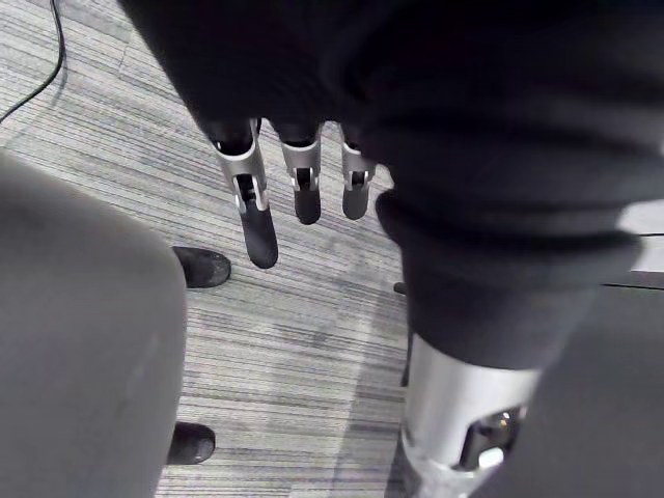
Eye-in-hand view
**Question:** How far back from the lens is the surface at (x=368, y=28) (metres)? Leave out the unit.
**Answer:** 0.047

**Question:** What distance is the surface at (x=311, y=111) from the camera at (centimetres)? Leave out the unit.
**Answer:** 7.2

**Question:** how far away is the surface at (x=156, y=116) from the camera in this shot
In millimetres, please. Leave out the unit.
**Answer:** 506

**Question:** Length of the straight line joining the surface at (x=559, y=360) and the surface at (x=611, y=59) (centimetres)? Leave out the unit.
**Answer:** 37.2

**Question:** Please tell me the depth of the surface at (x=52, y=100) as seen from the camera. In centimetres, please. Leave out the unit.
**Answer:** 46.3

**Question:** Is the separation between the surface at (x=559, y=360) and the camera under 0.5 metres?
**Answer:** Yes

